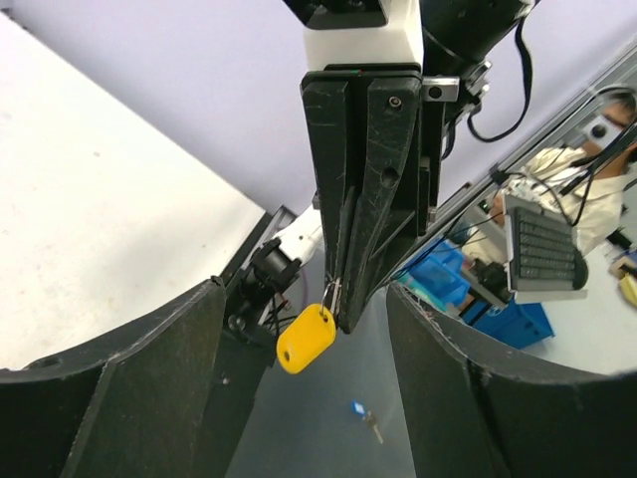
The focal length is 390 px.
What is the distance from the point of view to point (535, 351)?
259.7 centimetres

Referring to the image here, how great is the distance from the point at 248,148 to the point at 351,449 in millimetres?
648

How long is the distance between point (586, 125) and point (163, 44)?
832mm

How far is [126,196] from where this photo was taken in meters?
0.700

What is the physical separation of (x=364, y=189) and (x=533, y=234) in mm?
634

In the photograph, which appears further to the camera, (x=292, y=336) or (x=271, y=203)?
(x=271, y=203)

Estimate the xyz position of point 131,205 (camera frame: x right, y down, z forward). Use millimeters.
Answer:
(-329, -67, 693)

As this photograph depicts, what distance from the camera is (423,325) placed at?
9.8 centimetres

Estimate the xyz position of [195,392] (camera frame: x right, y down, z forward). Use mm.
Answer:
(-36, 44, 116)

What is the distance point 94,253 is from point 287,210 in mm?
464

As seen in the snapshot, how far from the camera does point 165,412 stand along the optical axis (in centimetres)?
9.4

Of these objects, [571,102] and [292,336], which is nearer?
[292,336]

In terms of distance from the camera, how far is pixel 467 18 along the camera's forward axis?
0.215m

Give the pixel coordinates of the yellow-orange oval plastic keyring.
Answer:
(306, 340)

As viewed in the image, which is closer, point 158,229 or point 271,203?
point 158,229

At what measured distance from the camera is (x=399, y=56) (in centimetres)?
18.2

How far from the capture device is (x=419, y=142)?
0.195 m

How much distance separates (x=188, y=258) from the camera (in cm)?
69.9
